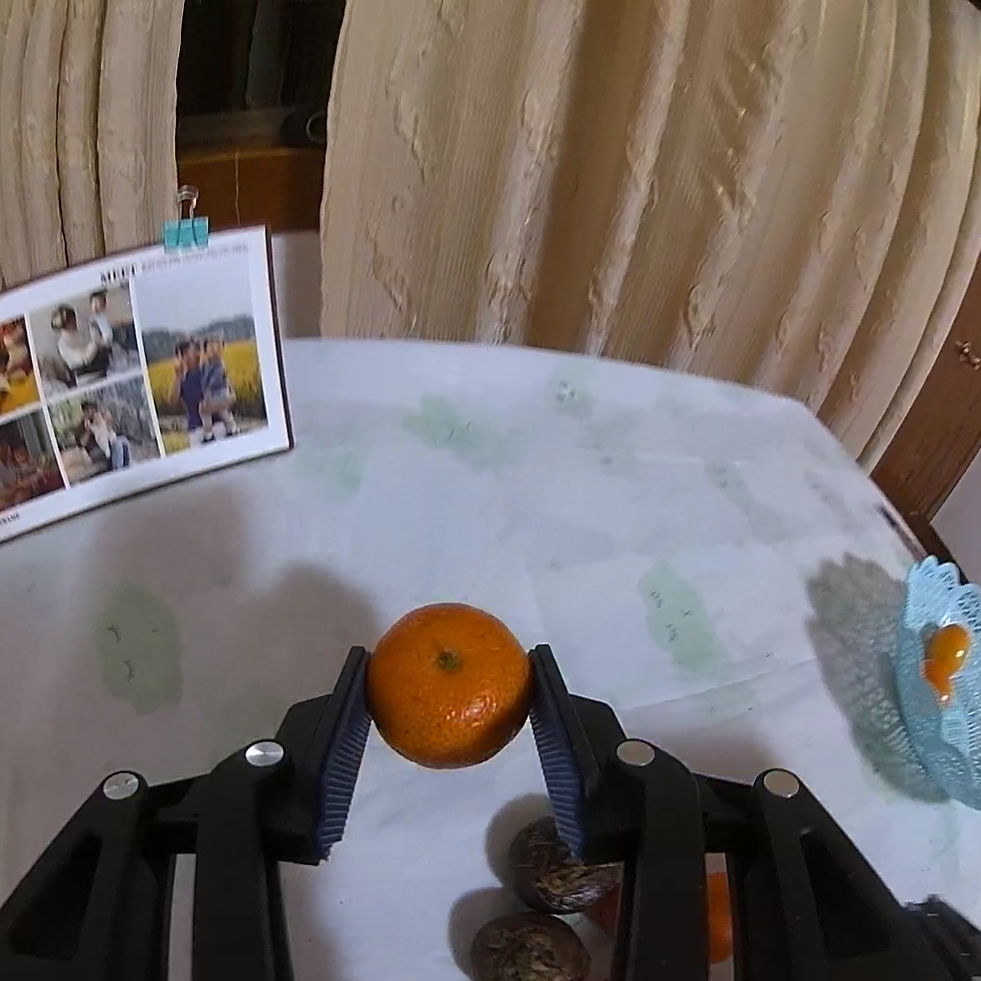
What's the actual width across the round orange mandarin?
~1.5 in.
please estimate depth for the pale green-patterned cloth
~11.7 in.
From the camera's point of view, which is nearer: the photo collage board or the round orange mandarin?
The round orange mandarin.
